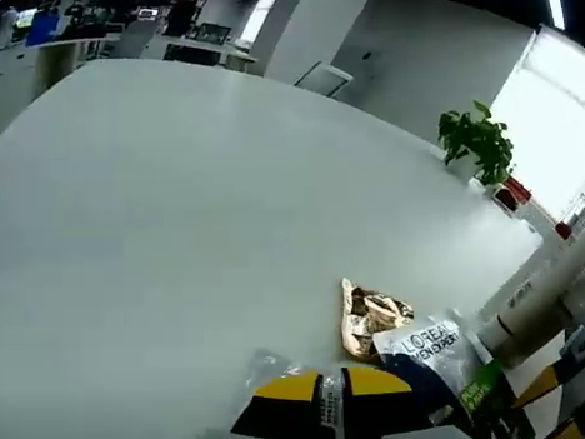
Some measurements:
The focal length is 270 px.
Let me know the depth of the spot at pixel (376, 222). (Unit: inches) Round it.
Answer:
11 inches
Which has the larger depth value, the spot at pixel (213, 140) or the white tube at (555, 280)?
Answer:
The spot at pixel (213, 140)
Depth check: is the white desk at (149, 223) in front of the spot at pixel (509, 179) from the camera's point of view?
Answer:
Yep
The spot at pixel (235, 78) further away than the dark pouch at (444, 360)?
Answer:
Yep
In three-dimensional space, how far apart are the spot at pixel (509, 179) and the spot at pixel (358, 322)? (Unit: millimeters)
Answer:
1780 millimeters
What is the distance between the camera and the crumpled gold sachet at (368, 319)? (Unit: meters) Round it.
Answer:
0.15 meters
